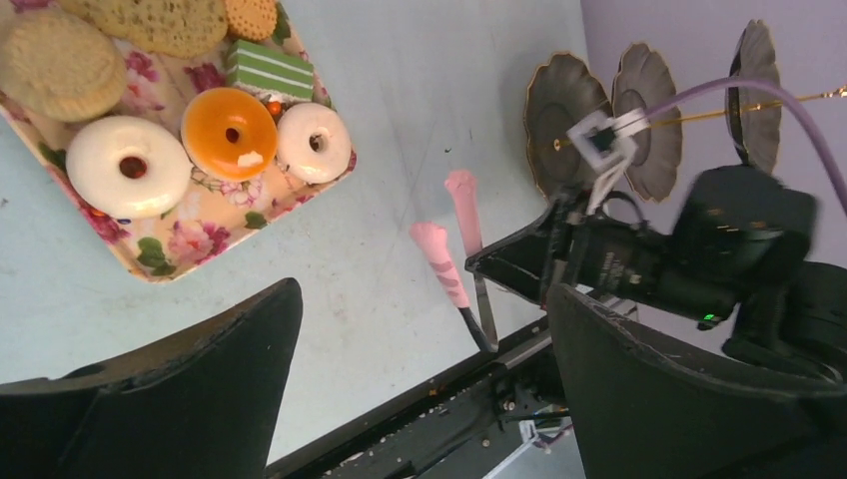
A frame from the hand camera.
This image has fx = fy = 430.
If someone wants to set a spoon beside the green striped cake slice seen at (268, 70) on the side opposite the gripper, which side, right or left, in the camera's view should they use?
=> left
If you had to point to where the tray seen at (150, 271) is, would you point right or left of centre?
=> left
